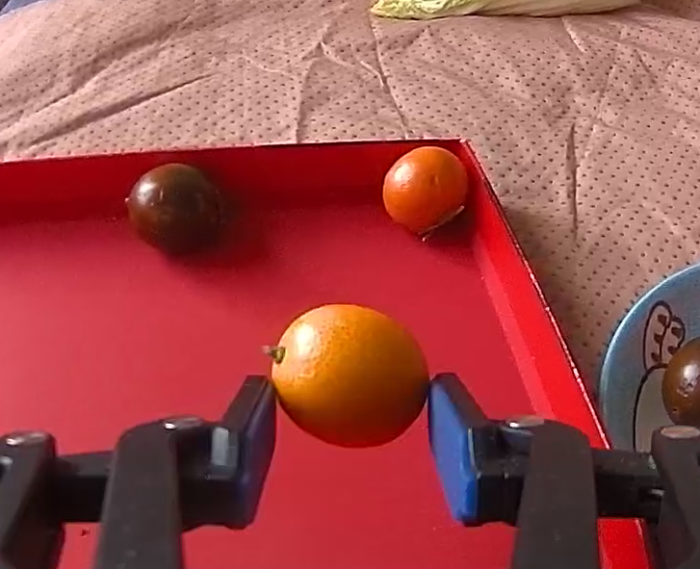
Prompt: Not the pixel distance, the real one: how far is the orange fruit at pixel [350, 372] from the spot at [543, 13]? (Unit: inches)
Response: 16.2

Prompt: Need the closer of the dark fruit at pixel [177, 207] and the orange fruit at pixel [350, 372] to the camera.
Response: orange fruit

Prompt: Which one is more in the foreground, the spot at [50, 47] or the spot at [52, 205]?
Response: spot at [52, 205]

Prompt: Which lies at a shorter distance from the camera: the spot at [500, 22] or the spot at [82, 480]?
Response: spot at [82, 480]

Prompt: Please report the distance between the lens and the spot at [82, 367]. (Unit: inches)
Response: 10.3

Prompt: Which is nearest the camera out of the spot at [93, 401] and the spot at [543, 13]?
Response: spot at [93, 401]

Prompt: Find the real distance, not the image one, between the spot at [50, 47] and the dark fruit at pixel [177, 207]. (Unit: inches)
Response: 8.8

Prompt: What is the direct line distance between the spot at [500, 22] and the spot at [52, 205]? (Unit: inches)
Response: 12.3

